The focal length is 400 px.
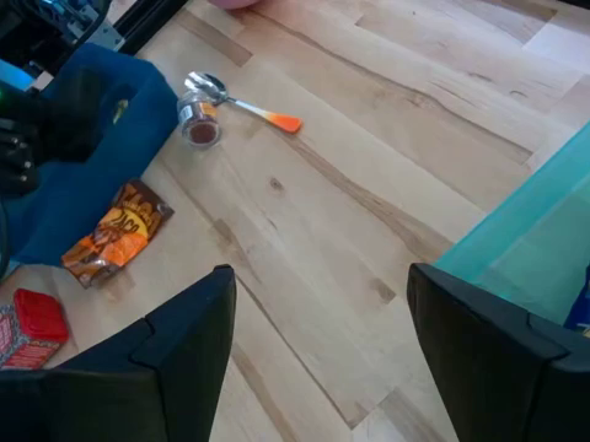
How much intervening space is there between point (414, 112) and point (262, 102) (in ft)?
0.546

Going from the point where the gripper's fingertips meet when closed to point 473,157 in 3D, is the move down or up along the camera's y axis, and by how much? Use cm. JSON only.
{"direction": "up", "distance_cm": 6.7}

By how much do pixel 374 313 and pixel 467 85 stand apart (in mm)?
207

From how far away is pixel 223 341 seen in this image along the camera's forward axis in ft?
0.303

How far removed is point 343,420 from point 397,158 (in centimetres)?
20.6

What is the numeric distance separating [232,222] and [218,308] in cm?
30.0

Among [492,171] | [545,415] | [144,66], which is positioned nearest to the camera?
[545,415]

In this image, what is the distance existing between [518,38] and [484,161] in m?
0.120

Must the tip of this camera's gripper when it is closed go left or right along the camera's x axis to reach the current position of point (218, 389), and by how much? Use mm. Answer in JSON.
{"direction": "left", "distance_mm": 27}

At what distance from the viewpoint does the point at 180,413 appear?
6.8 cm

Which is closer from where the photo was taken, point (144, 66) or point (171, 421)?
point (171, 421)

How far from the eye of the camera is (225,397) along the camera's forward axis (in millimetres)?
316

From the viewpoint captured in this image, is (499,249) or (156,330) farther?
(499,249)

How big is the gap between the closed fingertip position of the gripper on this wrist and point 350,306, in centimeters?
20.3

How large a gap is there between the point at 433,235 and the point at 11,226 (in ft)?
1.633

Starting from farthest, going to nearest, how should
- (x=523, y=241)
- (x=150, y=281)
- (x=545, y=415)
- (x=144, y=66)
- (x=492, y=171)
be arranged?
(x=144, y=66), (x=150, y=281), (x=492, y=171), (x=523, y=241), (x=545, y=415)

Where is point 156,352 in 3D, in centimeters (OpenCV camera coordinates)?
(-2.1, 2.0, 6.2)

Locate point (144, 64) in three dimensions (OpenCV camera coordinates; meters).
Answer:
(-0.164, -0.171, 0.432)

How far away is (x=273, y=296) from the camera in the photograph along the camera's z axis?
13.17 inches

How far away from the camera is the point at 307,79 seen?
1.369 ft

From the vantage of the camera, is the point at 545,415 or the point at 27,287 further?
the point at 27,287

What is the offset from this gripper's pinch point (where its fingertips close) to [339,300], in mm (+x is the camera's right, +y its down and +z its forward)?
(25, 43, 200)

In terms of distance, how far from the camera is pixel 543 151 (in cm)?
28.9

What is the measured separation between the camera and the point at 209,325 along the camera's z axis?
0.265 feet

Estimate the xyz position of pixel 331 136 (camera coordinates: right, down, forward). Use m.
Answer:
(0.034, -0.079, 0.375)

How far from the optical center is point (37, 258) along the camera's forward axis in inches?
16.18

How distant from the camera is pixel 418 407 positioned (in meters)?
0.259
